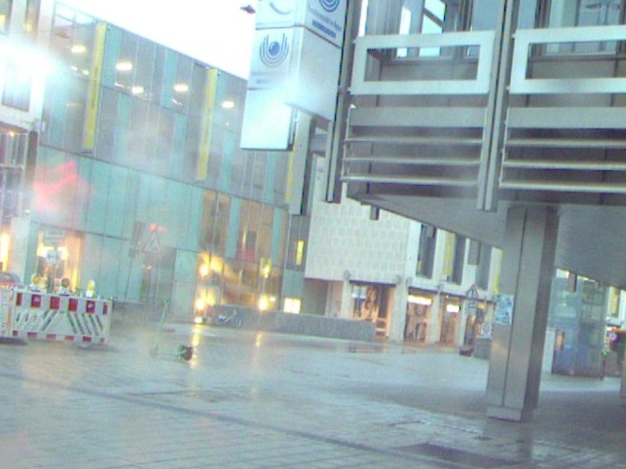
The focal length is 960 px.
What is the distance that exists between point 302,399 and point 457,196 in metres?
3.72

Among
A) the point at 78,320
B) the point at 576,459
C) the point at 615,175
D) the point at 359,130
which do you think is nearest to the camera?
the point at 576,459

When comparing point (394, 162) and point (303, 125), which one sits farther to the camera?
point (303, 125)

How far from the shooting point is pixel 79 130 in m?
62.3

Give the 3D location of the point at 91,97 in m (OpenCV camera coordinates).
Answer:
(-13.68, -8.08, 62.73)

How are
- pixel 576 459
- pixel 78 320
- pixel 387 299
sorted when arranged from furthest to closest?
pixel 387 299, pixel 78 320, pixel 576 459

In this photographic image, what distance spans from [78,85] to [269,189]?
19.2 meters

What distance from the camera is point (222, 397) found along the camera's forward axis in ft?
43.7

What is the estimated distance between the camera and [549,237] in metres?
14.0

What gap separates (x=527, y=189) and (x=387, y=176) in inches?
85.9

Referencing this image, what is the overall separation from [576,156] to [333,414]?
189 inches

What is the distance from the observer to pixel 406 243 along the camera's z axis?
7498 cm

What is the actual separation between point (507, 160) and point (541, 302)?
91.2 inches

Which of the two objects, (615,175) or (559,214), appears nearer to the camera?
(615,175)

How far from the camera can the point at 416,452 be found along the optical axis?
32.6 ft

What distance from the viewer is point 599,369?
4398 centimetres

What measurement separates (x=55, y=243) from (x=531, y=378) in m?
12.6

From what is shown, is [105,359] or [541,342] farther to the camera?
[105,359]

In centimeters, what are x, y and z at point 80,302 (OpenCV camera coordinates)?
(-481, 139, 2057)

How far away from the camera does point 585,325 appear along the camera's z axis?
42345mm

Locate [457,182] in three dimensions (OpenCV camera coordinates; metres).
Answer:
(1.99, -0.68, 13.13)

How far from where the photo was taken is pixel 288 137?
1684cm

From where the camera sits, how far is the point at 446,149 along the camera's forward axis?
47.4ft
